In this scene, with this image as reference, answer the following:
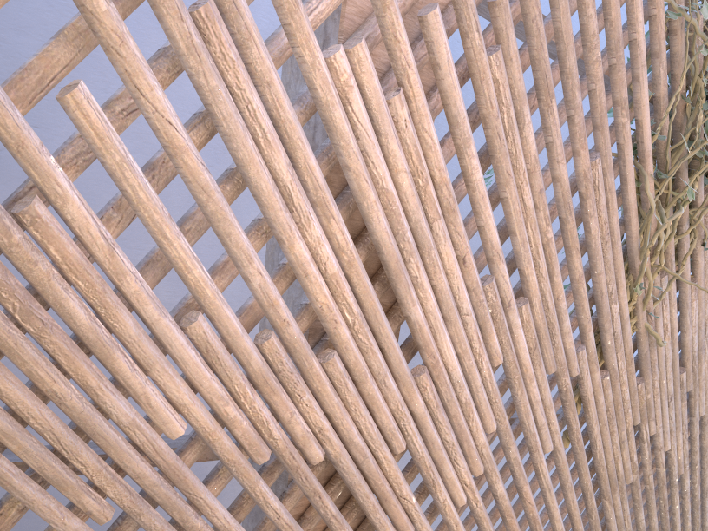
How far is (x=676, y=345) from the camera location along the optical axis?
2.25 metres

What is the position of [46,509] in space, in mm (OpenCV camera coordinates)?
(-393, 287, 867)

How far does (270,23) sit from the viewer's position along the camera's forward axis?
2903mm

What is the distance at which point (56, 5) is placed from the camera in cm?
246

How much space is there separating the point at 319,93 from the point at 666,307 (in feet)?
4.55

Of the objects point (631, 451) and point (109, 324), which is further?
point (631, 451)

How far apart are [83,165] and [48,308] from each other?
0.56 ft

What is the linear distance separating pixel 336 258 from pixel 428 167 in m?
0.25

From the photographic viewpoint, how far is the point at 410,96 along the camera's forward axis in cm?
128

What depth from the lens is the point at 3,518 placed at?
0.89m

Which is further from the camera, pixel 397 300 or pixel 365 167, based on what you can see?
pixel 397 300

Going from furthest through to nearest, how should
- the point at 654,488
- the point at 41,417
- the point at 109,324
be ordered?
the point at 654,488, the point at 109,324, the point at 41,417

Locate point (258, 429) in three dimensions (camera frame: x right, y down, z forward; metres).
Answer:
(-0.15, 0.24, 1.13)

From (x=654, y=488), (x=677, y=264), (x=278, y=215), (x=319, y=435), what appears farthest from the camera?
(x=654, y=488)

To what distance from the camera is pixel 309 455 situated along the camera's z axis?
120cm

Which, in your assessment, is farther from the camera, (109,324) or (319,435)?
(319,435)

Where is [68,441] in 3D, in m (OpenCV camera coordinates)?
(-0.36, 0.20, 0.89)

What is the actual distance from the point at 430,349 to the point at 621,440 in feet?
3.41

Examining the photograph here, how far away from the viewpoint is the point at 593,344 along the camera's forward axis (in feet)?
6.09

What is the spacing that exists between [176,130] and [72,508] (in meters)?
0.50

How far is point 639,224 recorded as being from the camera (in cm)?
197

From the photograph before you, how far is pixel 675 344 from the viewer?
224cm

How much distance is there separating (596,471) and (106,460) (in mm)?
1549
